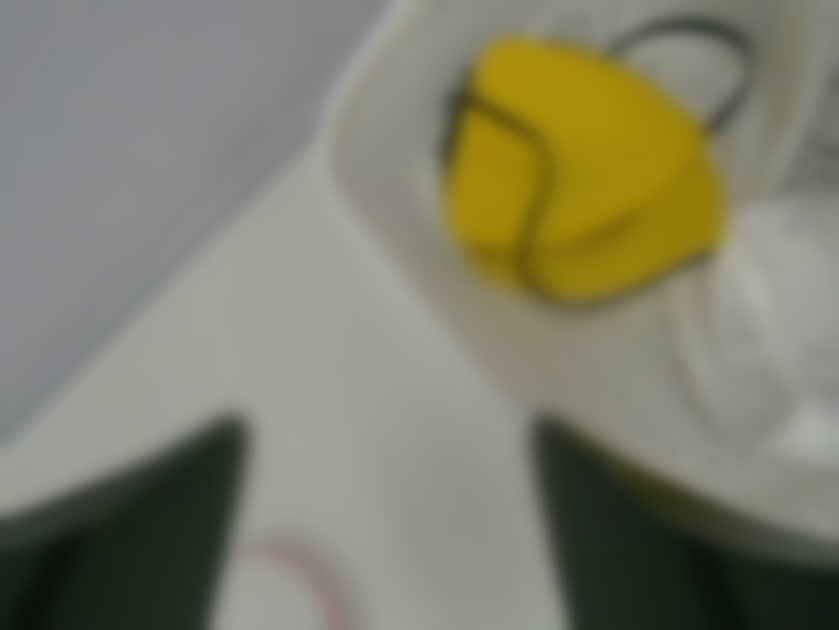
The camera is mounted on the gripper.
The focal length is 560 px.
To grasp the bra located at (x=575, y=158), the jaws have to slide right.
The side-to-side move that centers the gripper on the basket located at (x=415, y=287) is 11 mm to the right.
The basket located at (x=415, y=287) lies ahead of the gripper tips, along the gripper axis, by 133 mm.
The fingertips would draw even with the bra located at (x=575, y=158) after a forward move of 198 mm.
